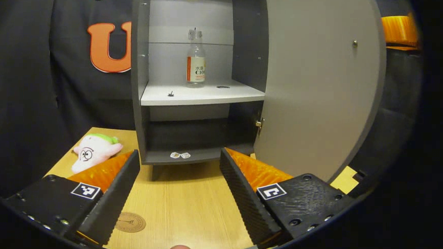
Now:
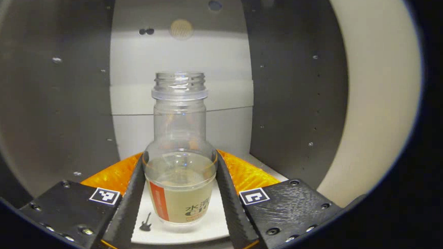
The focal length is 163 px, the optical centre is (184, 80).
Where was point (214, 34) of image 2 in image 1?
[212, 2]
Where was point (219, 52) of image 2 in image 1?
[214, 13]
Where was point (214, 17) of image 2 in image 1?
out of view
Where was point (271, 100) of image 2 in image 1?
[242, 39]
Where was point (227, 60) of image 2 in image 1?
[218, 17]
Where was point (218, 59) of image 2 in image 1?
[213, 16]
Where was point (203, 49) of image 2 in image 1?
[205, 10]
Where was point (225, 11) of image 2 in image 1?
out of view
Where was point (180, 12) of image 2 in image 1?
out of view
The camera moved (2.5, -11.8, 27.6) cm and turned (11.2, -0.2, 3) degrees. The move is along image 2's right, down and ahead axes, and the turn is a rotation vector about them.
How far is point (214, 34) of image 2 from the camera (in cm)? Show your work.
Same point in image 1: (212, 2)
Lens distortion: too large to triangulate
Estimated depth ≈ 38.6 cm
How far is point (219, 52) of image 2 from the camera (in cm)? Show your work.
Same point in image 1: (214, 13)
Lens distortion: too large to triangulate
Estimated depth ≈ 38.4 cm
